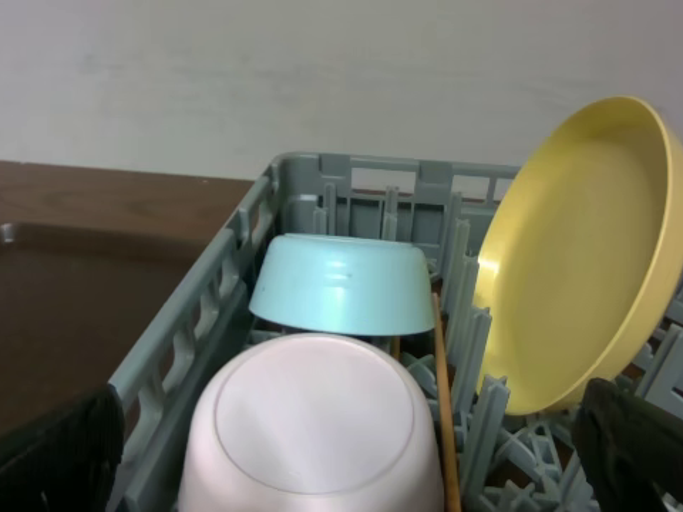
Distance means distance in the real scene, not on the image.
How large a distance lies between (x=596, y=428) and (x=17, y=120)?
30.83 inches

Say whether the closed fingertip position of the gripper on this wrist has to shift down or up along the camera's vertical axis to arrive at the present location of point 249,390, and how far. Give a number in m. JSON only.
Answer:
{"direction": "down", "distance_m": 0.022}

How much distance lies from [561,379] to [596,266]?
6.5 centimetres

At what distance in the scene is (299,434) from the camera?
0.176 metres

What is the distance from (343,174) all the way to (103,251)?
253mm

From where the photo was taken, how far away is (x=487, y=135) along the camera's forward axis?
56.6cm

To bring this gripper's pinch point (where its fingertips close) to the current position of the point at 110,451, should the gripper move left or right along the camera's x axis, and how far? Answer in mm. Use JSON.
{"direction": "left", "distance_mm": 44}

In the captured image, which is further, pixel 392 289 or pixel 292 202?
pixel 292 202

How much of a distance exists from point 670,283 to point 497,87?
0.418 metres

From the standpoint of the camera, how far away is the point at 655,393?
261 millimetres

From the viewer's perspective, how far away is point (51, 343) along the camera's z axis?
347 mm

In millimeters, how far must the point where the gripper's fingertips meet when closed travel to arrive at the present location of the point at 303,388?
105

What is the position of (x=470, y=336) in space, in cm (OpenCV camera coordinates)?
(7.4, 4.6, 26.6)

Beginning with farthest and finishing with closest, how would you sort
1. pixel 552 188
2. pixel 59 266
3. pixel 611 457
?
pixel 59 266 → pixel 552 188 → pixel 611 457

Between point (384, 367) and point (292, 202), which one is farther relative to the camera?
point (292, 202)

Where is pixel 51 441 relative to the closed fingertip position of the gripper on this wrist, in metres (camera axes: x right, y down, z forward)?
(-0.045, -0.005, -0.024)

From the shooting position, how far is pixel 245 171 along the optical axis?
635 mm

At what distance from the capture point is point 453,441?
0.263 metres

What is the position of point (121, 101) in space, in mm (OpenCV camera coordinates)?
(-292, -205, 608)

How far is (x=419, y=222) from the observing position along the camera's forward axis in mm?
449

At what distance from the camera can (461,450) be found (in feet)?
0.886

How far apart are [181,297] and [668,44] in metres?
0.564

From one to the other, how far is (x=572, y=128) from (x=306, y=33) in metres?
0.358

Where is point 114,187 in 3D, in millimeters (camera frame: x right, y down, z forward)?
(-298, -91, 603)

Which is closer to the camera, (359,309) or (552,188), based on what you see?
(359,309)

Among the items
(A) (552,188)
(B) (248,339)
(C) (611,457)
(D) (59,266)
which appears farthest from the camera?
(D) (59,266)

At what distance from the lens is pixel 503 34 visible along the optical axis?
1.669 feet
